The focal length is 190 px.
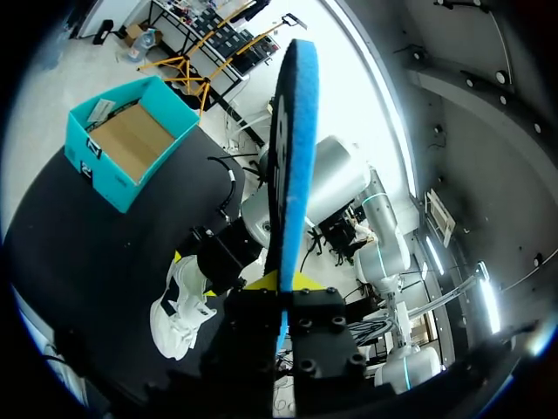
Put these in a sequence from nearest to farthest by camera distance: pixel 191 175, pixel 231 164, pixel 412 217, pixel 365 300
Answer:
pixel 191 175 < pixel 231 164 < pixel 365 300 < pixel 412 217

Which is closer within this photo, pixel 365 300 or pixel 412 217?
pixel 365 300

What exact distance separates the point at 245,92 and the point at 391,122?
2.813 meters

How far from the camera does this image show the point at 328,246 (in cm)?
398.6

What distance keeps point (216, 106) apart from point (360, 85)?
2520 mm

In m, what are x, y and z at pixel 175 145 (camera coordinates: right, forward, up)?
(-0.342, 0.492, 0.191)

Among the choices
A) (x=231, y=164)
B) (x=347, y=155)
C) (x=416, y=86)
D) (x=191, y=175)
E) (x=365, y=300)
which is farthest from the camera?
(x=416, y=86)

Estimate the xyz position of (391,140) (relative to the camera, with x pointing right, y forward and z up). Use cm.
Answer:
(223.2, 316.2, 134.8)

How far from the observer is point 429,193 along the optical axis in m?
3.158

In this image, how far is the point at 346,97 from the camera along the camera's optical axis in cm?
266.5

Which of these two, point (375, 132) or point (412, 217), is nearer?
point (375, 132)

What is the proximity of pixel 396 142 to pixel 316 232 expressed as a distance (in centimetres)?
254.2

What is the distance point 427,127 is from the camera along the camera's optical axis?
2.561 m

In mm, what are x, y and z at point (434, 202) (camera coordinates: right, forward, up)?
(3295, 2995, 51)

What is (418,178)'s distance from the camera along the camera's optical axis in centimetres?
338.6

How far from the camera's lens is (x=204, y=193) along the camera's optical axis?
0.670 m

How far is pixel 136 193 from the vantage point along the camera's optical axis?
1.193ft

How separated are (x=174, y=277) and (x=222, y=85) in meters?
3.135

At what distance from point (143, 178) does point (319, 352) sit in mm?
430

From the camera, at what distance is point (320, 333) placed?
61 millimetres

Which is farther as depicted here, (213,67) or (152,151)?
(213,67)

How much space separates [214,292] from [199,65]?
337.1 centimetres

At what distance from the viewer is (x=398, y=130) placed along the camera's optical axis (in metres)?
2.760
